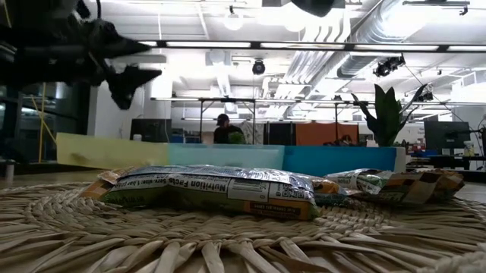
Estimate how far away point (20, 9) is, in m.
0.389
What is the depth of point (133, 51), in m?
0.355
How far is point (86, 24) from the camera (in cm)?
33.8
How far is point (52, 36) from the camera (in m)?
0.395
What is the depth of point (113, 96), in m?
0.423
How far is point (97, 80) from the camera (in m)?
0.392
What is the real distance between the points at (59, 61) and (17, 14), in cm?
12.1
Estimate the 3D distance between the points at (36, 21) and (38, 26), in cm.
0.7
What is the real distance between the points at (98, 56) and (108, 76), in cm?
7.1
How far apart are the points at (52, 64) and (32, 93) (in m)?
0.085
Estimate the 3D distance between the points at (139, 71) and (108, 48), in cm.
7.2
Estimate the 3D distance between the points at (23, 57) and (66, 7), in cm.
12.8
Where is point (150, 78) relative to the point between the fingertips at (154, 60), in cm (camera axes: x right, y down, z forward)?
-1.3, 2.4, 2.0
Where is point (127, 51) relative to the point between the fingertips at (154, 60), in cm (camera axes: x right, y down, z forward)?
-2.6, -0.3, -3.3
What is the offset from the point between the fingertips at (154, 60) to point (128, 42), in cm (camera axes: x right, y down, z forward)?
-2.7, -1.8, -2.8
